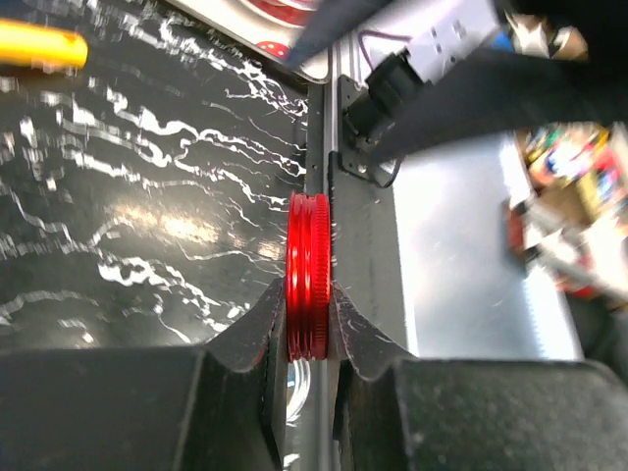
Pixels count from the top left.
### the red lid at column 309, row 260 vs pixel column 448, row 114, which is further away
Pixel column 448, row 114.

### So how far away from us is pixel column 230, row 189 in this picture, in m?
0.43 meters.

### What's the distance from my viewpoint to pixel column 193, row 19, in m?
0.50 meters.

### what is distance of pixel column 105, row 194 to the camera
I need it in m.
0.35 meters.

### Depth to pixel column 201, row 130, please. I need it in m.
0.44 meters.

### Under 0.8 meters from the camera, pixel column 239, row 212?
Yes.

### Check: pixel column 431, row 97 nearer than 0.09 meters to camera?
No.

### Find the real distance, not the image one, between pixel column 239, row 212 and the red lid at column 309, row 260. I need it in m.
0.31 meters.

